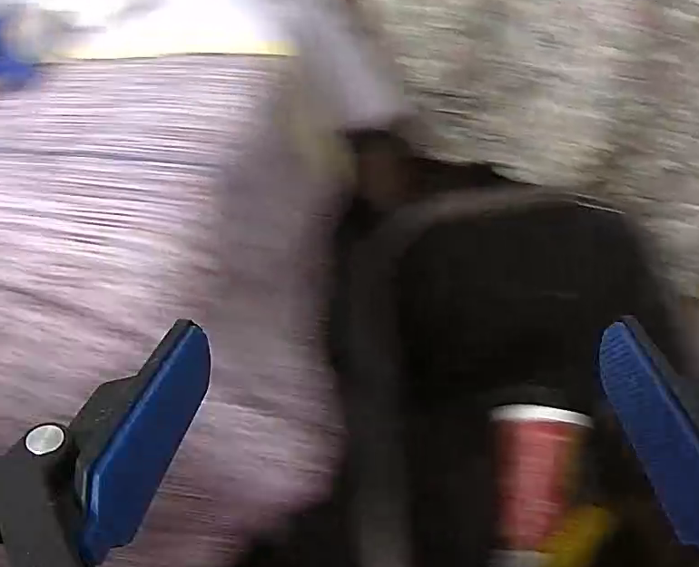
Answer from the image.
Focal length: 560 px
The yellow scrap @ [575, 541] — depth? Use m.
0.447 meters
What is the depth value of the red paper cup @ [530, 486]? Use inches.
19.0 inches
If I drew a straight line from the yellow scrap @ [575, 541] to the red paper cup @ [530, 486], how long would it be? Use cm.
7.1 centimeters
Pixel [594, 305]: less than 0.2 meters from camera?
No
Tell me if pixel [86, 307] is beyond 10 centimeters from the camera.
Yes
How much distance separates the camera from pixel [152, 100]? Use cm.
24.9 centimeters
